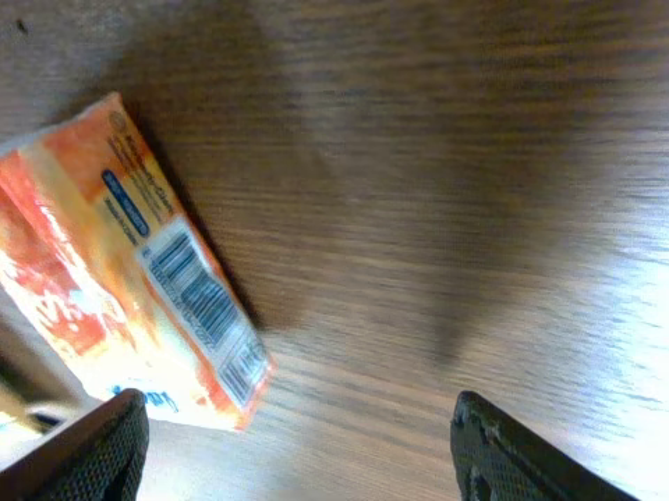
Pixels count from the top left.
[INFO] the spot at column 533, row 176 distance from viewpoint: 7 centimeters.
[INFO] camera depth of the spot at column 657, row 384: 9 centimeters.
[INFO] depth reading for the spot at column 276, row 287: 11 centimeters.
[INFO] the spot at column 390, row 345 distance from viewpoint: 11 centimeters.
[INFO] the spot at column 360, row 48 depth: 7 centimeters.
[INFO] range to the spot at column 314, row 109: 8 centimeters.
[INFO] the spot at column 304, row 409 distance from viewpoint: 14 centimeters.
